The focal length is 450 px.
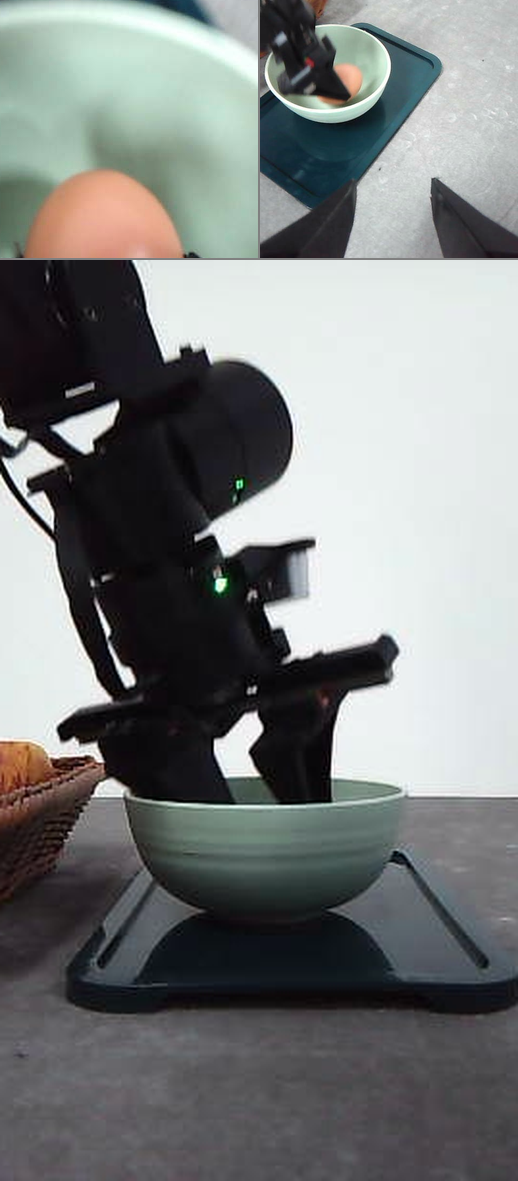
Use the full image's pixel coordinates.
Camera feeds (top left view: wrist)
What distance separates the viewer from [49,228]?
0.358 ft

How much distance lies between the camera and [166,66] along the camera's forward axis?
0.110 m

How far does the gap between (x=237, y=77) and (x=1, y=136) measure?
7.2cm

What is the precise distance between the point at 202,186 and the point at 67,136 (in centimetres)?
4.6

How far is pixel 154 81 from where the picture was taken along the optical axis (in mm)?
115

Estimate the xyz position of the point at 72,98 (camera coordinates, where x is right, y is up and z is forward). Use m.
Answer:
(-0.016, 0.009, 0.130)

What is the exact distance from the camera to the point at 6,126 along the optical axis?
5.33 inches

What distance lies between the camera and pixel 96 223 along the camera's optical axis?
0.108 metres

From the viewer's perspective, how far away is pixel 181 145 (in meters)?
0.136

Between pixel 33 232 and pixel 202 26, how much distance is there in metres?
0.100

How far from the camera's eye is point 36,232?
0.364 ft

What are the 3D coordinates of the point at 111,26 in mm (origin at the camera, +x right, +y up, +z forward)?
(-4, 22, 101)

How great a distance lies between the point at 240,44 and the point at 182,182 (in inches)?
2.51

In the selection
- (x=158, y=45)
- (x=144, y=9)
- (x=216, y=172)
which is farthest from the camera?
(x=144, y=9)

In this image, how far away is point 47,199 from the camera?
11.6 centimetres

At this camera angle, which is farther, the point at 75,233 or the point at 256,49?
the point at 256,49

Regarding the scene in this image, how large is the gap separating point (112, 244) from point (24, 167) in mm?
52

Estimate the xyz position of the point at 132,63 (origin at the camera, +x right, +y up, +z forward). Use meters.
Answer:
(0.001, 0.016, 0.111)

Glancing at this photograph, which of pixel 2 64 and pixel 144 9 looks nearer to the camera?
pixel 2 64

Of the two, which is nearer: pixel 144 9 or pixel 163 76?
pixel 163 76

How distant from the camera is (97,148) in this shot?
14.7 cm

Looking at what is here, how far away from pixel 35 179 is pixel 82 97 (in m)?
0.035

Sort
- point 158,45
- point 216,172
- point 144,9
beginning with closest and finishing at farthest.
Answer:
point 158,45 → point 216,172 → point 144,9
